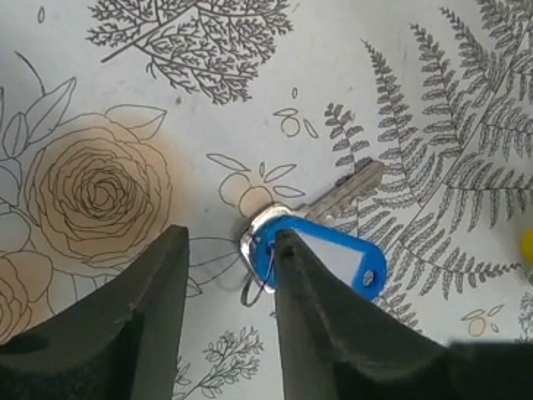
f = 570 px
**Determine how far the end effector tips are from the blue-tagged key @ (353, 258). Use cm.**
4.9

